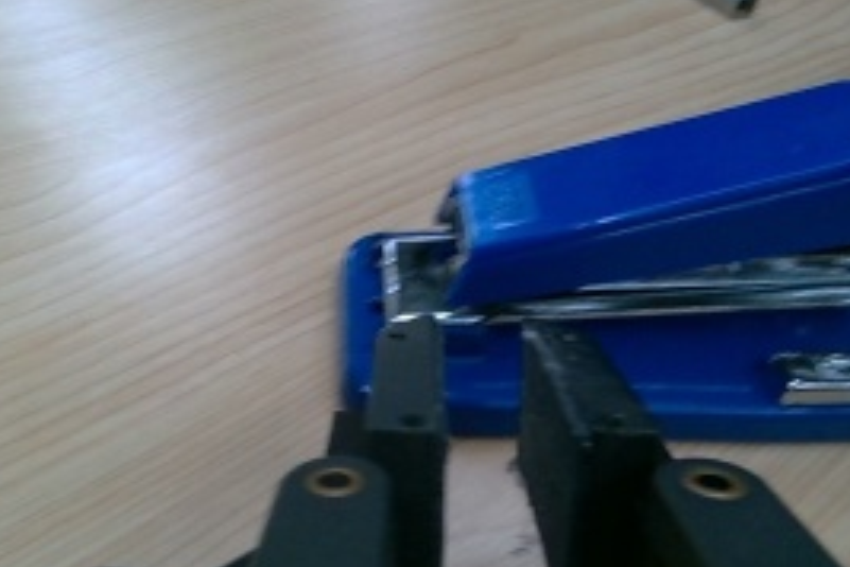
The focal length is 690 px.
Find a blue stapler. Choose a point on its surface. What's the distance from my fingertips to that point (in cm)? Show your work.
Where the fingertips would meet: at (472, 379), depth ≈ 11.2 cm
Blue stapler: at (736, 237), depth ≈ 12.0 cm
Ahead = object depth − fingertip depth = 12.0 − 11.2 = 0.8 cm
Right of the fingertips ≈ 4.7 cm
Down from the fingertips ≈ -2.5 cm
Total distance = √(ahead² + right² + down²) = √(0.8² + 4.7² + (-2.5)²) = 5.4 cm
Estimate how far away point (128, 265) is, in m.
0.16
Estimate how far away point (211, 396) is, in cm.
13.9
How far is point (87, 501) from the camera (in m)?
0.12
